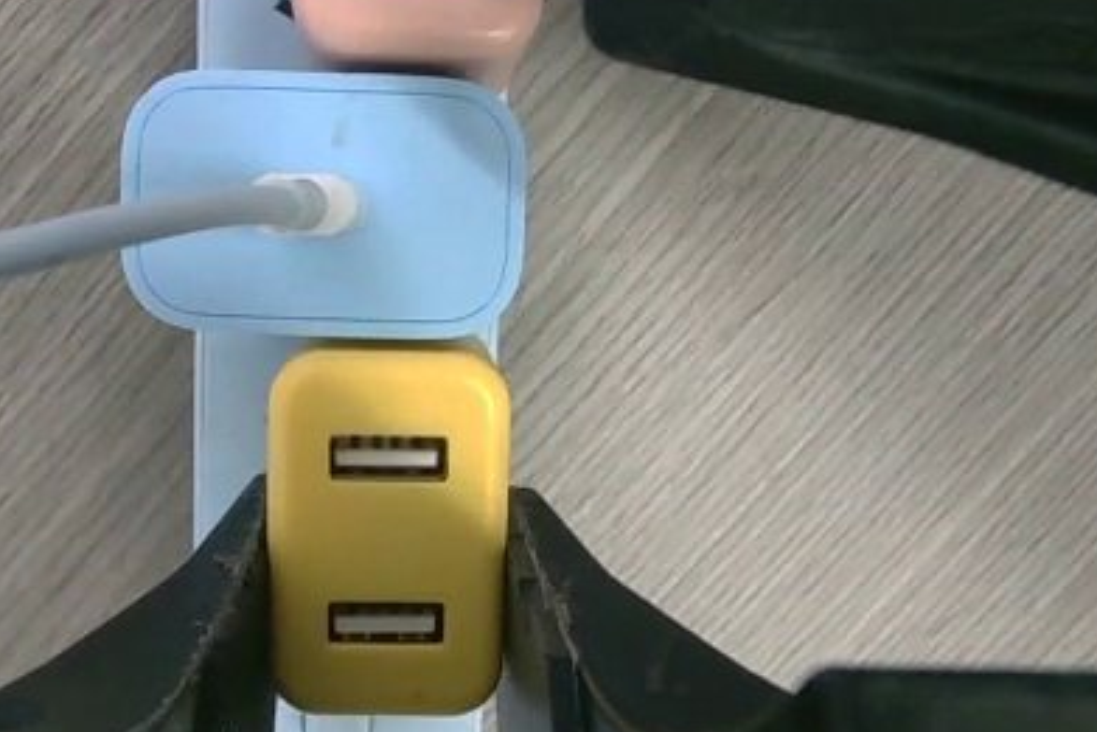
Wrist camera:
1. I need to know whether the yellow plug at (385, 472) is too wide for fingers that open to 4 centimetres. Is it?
no
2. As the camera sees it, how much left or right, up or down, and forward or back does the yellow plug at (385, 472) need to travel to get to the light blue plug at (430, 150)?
right by 0.5 centimetres, up by 3.4 centimetres and back by 0.3 centimetres
